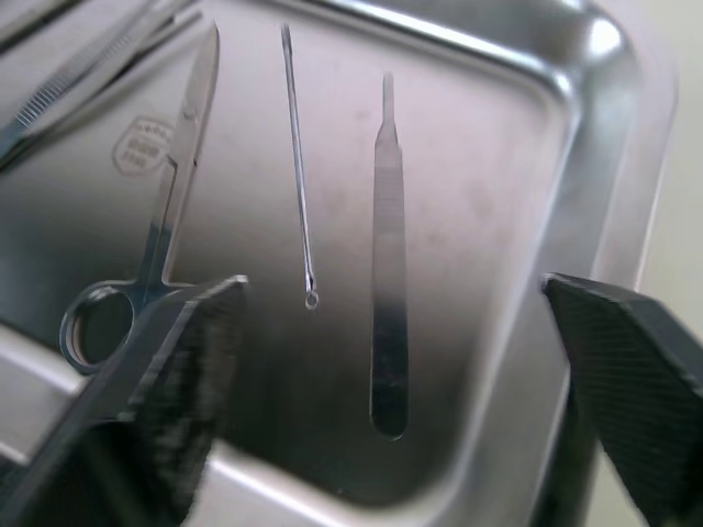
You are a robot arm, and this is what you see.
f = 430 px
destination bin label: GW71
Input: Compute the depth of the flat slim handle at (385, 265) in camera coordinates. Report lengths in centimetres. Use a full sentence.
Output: The distance from the camera to the flat slim handle at (385, 265) is 13.1 centimeters.
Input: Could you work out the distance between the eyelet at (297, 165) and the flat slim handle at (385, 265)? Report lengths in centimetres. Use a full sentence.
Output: From the eyelet at (297, 165) to the flat slim handle at (385, 265) it is 4.6 centimeters.
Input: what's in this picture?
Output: a shiny metal tray holding a few metal instruments, with dark gripper fingers poking in at the bottom.
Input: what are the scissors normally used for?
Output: cutting things
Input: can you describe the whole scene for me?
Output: a metal tray with rounded corners sits on a pale surface, with scissors, a thin rod with a small eye at one end, and a flat slim handle laid out in it. part of what looks like tweezers shows at the upper left. two dark gripper fingers reach in from the lower left and the right.
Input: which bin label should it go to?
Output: it should go to the bin labelled GW71.
